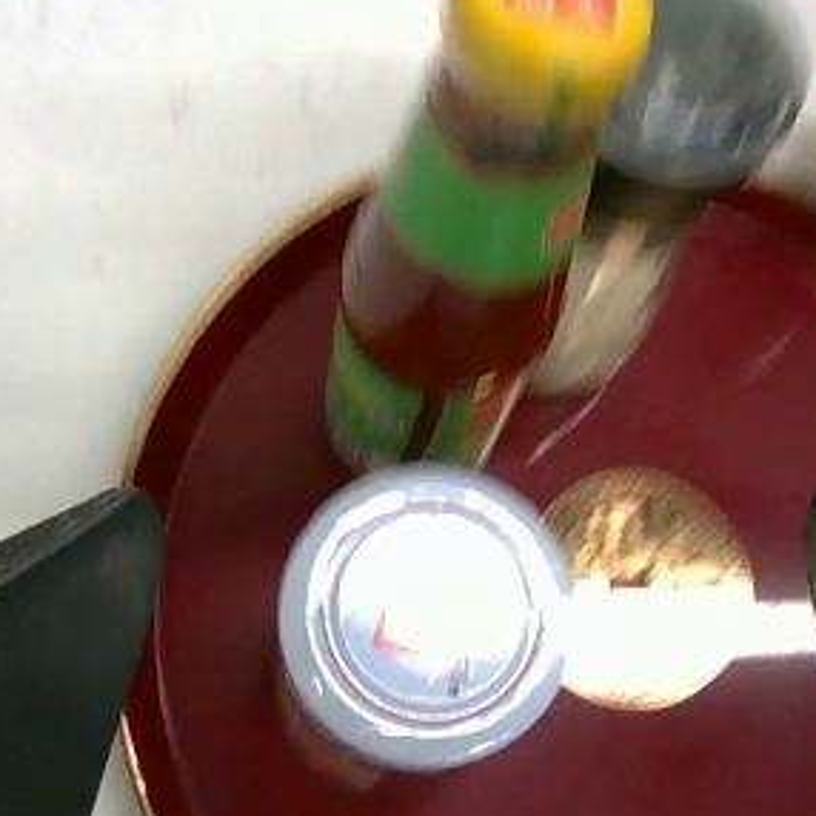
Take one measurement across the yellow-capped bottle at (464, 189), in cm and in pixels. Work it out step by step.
True span ≈ 3.8 cm
Opposite edges: (391, 165), (578, 226)
Apparent span = sqrt((578 - 391)^2 + (226 - 165)^2) = 197 px
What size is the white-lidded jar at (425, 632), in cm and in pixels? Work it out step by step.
True span ≈ 6.3 cm
Opposite edges: (425, 466), (425, 771)
Apparent span = 771 - 466 = 305 px
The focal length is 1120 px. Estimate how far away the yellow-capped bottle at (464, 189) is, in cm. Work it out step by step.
Distance = focal length * true span / apparent span = 1120 * 3.8 / 197 = 21.6 cm
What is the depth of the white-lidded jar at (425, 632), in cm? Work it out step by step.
Distance = focal length * true span / apparent span = 1120 * 6.3 / 305 = 23.1 cm
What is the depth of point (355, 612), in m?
0.226
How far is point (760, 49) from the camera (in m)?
0.264
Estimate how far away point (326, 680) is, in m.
0.220
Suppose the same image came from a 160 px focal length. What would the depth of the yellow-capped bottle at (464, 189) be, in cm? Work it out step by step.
Distance = focal length * true span / apparent span = 160 * 3.8 / 197 = 3.1 cm
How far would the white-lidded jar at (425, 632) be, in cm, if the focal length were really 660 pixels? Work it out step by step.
Distance = focal length * true span / apparent span = 660 * 6.3 / 305 = 13.6 cm
